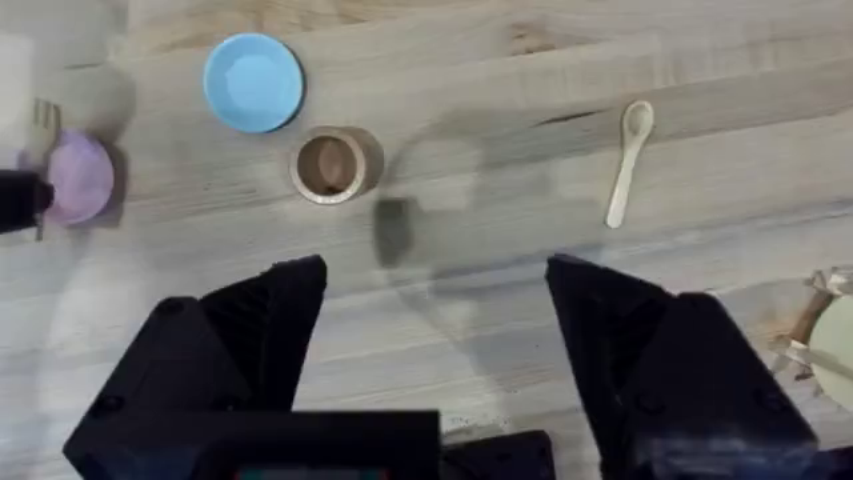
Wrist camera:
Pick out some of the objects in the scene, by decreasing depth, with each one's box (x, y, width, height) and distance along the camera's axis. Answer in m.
wooden spoon: [605, 100, 49, 128]; 0.418 m
purple plate: [45, 129, 70, 96]; 0.404 m
blue plate: [203, 33, 102, 100]; 0.403 m
wooden cup: [289, 127, 95, 78]; 0.383 m
wooden fork: [25, 99, 35, 142]; 0.370 m

